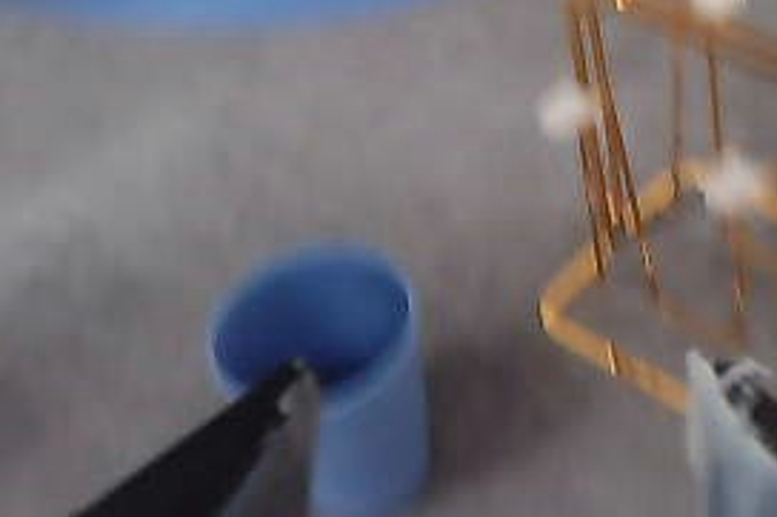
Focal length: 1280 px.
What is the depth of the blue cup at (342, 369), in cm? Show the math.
Real size ~ 11.3 cm
Opposite edges: (263, 270), (426, 476)
Size in the image = sqrt((426 - 263)**2 + (476 - 270)**2) = 263 px
Depth = focal length * real size / size in the image = 1280 * 11.3 / 263 = 55.0 cm
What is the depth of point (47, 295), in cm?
66.5
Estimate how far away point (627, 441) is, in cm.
56.3
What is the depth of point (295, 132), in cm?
73.5
